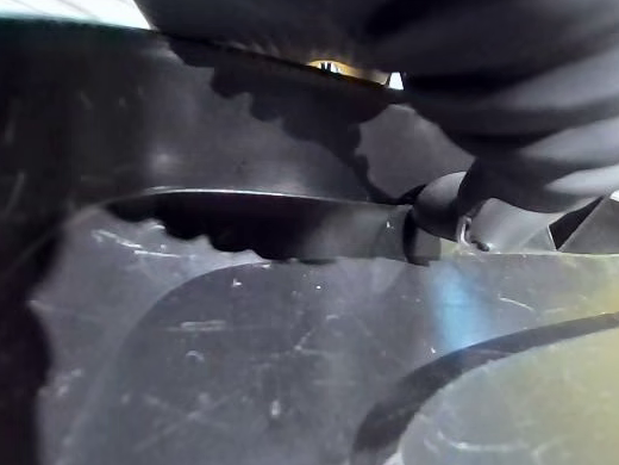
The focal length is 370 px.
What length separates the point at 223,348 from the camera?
0.096m

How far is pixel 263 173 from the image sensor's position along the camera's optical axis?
126mm

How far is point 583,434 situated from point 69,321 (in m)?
0.142

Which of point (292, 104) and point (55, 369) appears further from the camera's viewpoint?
point (292, 104)

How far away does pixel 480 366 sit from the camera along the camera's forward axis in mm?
111

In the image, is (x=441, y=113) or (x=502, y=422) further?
(x=502, y=422)

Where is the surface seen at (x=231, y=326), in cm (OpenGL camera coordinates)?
(-2.1, -2.6, -10.1)

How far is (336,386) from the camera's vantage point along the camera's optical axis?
9.6 cm

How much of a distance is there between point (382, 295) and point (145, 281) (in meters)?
0.072

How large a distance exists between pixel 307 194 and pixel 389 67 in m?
0.067

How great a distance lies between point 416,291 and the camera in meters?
0.126

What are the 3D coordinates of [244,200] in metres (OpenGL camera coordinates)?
(-0.022, 0.010, -0.127)

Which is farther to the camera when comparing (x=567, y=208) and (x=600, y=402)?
(x=600, y=402)

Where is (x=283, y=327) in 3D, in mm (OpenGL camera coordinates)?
(-7, -27, -105)

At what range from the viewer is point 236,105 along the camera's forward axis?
116 mm

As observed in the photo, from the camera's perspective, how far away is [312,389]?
94 millimetres

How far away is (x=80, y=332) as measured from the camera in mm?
90

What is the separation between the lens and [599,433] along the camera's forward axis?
10.3 centimetres

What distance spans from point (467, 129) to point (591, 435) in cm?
9.9

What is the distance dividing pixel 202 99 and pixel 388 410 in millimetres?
102
